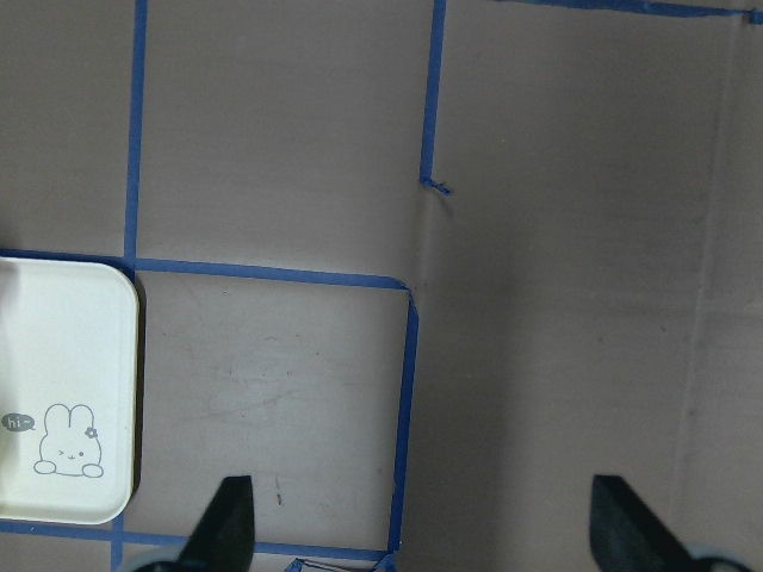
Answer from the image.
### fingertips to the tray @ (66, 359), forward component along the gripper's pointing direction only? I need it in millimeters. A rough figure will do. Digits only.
302

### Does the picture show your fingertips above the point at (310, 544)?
yes

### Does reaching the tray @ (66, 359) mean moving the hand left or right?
left

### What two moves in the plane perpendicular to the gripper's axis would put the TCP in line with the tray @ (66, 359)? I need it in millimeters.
left 284, then down 37

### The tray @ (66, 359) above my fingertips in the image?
yes

